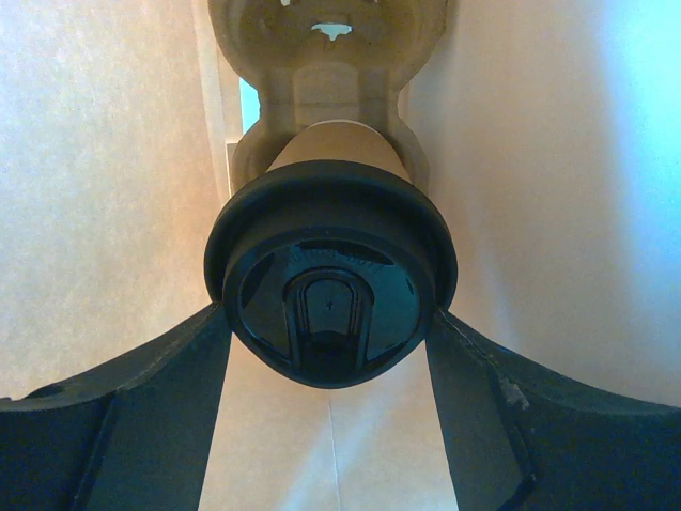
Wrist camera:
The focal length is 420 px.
The distance between the camera and the spot at pixel (545, 477) comes out to 7 centimetres.
The picture puts the spot at pixel (288, 340) at a depth of 14 centimetres.
The spot at pixel (405, 198) lies at roughly 12 centimetres from the camera.
The picture puts the spot at pixel (371, 169) at a depth of 12 centimetres.
The spot at pixel (385, 264) lies at roughly 13 centimetres from the camera.
The spot at pixel (440, 391) sits 12 centimetres from the camera.
From the spot at pixel (440, 391) to the spot at pixel (371, 169) it is 7 centimetres.
In camera coordinates, the spot at pixel (541, 426) has a depth of 6 centimetres.
